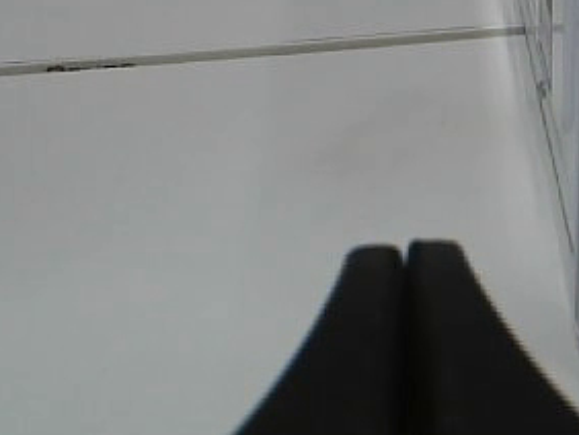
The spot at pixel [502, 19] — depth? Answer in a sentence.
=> I'd say 57.8 centimeters.
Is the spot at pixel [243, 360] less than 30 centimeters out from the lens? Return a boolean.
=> false
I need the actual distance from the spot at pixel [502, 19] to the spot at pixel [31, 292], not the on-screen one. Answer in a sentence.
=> My estimate is 29.9 centimeters.
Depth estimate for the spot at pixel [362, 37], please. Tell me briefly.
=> 58.5 centimeters or so.
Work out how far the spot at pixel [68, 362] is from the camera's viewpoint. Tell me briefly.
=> Looks like 43.5 centimeters.
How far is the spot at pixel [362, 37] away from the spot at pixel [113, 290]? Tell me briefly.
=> Around 21.8 centimeters, point to point.
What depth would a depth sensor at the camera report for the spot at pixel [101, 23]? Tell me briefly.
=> Maybe 63.6 centimeters.
